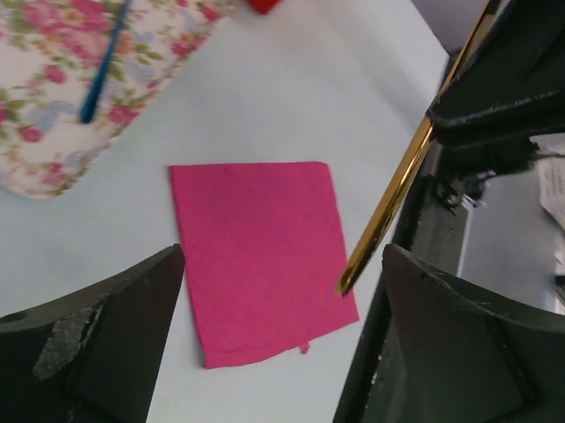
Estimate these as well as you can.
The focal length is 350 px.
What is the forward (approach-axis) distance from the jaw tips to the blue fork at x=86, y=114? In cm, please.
16.0 centimeters
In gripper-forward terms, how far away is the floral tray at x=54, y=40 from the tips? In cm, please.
20.4 centimeters
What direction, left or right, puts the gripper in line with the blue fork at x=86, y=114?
Left
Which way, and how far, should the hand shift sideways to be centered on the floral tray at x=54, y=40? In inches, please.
Left: 7.3 inches
